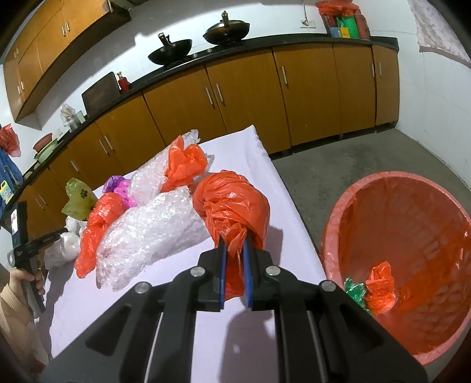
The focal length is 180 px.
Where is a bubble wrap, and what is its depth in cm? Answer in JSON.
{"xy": [147, 230], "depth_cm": 19.4}
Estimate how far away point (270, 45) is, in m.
0.72
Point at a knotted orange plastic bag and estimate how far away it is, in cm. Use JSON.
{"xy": [234, 203], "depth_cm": 11.6}
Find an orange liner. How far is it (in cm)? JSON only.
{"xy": [347, 206], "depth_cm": 19.1}
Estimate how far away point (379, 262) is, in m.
0.26
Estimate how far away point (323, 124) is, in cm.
105.0
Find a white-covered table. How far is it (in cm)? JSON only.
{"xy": [259, 153], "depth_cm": 30.8}
